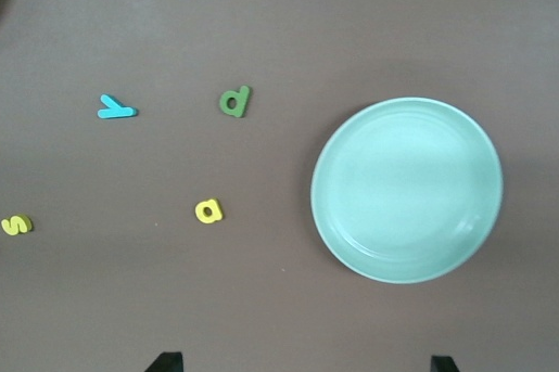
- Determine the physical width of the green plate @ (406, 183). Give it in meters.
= 0.198
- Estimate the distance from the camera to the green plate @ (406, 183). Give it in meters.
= 0.453
